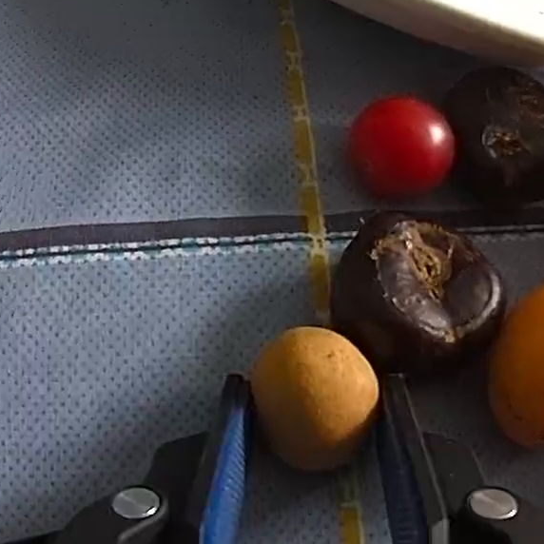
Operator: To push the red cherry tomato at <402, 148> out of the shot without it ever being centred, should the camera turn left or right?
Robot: left
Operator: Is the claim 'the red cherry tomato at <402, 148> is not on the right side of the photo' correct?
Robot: no
